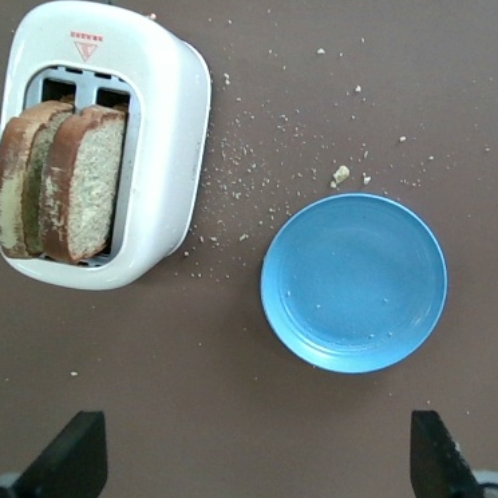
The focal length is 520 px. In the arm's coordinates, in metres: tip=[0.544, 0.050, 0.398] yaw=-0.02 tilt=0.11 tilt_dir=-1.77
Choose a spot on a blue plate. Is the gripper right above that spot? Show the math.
Blue plate: pixel (355, 280)
Spot straight below the gripper: (289, 211)
Gap right in the picture ≈ 0.071 m
Gap up in the picture ≈ -0.077 m
Picture right, in the arm's axes = (cos(yaw), sin(yaw)) = (cos(-0.02), sin(-0.02)) = (1.000, -0.020)
Picture up, in the arm's axes = (-sin(yaw), cos(yaw)) = (0.020, 1.000)
Move = gap right × picture right + gap up × picture up = 0.071 × (1.000, -0.020) + (-0.077) × (0.020, 1.000) = (0.069, -0.078) m
Goal = tip + move = (0.544, 0.050) + (0.069, -0.078) = (0.613, -0.028) m
Length of the move = √(0.069² + (-0.078)²) = 0.104 m
Lined up (within 0.02 m)? 0.104 ≥ 0.02, so no
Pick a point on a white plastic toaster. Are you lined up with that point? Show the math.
White plastic toaster: pixel (98, 52)
Spot straight below the gripper: (289, 211)
Gap right in the picture ≈ -0.133 m
Gap up in the picture ≈ 0.146 m
Picture right, in the arm's axes = (cos(yaw), sin(yaw)) = (cos(-0.02), sin(-0.02)) = (1.000, -0.020)
Picture up, in the arm's axes = (-sin(yaw), cos(yaw)) = (0.020, 1.000)
Move = gap right × picture right + gap up × picture up = -0.133 × (1.000, -0.020) + 0.146 × (0.020, 1.000) = (-0.130, 0.149) m
Goal = tip + move = (0.544, 0.050) + (-0.130, 0.149) = (0.414, 0.199) m
Length of the move = √((-0.130)² + 0.149²) = 0.198 m
Lined up (within 0.02 m)? 0.198 ≥ 0.02, so no
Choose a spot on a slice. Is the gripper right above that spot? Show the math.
Slice: pixel (83, 158)
Spot straight below the gripper: (289, 211)
Gap right in the picture ≈ -0.126 m
Gap up in the picture ≈ 0.072 m
Picture right, in the arm's axes = (cos(yaw), sin(yaw)) = (cos(-0.02), sin(-0.02)) = (1.000, -0.020)
Picture up, in the arm's axes = (-sin(yaw), cos(yaw)) = (0.020, 1.000)
Move = gap right × picture right + gap up × picture up = -0.126 × (1.000, -0.020) + 0.072 × (0.020, 1.000) = (-0.125, 0.075) m
Goal = tip + move = (0.544, 0.050) + (-0.125, 0.075) = (0.419, 0.125) m
Length of the move = √((-0.125)² + 0.075²) = 0.146 m
Lined up (within 0.02 m)? 0.146 ≥ 0.02, so no
